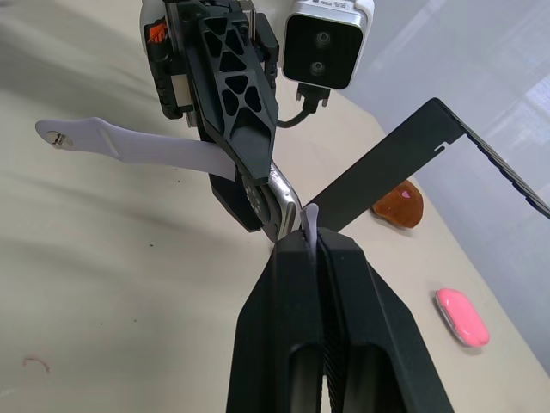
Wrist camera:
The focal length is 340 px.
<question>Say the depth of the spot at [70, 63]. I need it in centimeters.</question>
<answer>It's 27.2 cm away.</answer>
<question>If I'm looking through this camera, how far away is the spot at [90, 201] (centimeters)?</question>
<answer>20.2 cm from the camera.</answer>
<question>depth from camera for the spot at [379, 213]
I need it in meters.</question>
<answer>Maybe 0.485 m.</answer>
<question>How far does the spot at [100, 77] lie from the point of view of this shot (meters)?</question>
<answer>About 0.286 m.</answer>
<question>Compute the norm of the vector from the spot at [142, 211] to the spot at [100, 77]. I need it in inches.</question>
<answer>It comes to 5.6 in.</answer>
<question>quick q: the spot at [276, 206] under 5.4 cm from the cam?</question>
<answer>Nope</answer>
